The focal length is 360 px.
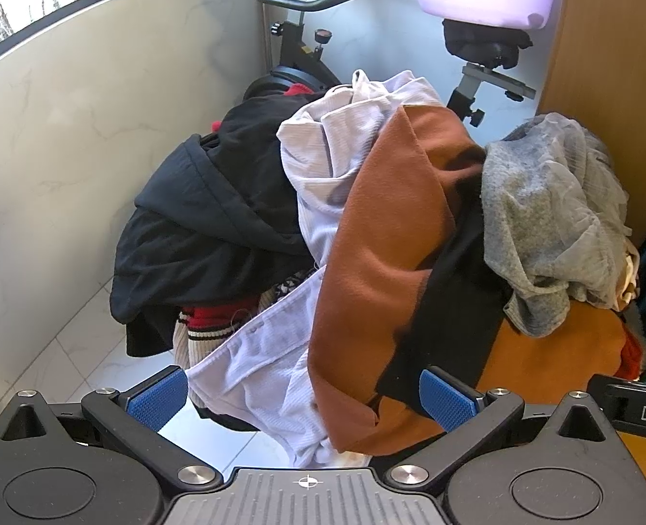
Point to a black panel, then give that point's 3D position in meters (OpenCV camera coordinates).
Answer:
(456, 303), at (0.151, 0.045, 0.386)

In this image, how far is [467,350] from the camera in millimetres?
377

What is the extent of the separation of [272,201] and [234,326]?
17.9 cm

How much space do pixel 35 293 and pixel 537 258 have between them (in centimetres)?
146.1

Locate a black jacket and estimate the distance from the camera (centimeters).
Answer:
(205, 226), 47.9 centimeters

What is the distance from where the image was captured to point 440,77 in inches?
45.94

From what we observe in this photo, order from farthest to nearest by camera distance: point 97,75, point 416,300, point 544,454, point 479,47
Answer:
point 97,75
point 479,47
point 416,300
point 544,454

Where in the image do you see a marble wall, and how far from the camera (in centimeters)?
(30, 163), 84.0 centimeters

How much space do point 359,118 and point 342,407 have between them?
379 millimetres

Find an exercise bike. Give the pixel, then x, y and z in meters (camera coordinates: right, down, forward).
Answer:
(300,23), at (-0.060, -0.785, 1.001)

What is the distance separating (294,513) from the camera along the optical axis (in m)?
0.049

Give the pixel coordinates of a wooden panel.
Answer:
(611, 42)

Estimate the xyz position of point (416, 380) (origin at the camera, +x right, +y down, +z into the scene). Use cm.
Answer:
(10.7, 13.3, 38.7)

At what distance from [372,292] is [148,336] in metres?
0.395

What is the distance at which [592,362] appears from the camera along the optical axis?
1.322ft

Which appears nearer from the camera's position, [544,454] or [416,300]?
[544,454]

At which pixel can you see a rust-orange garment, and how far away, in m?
(383, 255), 0.411 m

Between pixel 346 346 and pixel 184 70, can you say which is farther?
pixel 184 70

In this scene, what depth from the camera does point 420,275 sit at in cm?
39.9

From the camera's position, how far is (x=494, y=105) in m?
0.919

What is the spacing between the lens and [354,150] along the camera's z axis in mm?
472

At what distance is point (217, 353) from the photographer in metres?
0.474

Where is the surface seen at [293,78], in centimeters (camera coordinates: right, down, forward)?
(-9.4, -64.2, 114.9)
